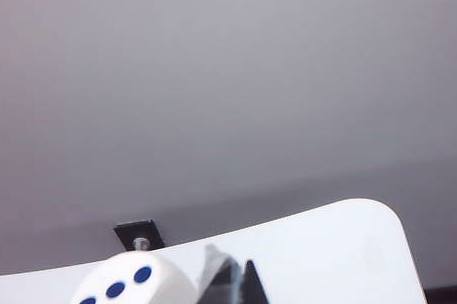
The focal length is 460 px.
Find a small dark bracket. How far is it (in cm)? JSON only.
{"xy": [137, 234], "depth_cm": 99.4}
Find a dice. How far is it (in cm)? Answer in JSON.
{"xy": [136, 296], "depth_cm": 37.0}
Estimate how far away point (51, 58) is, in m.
0.779
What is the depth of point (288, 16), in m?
0.737
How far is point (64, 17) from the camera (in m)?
0.741
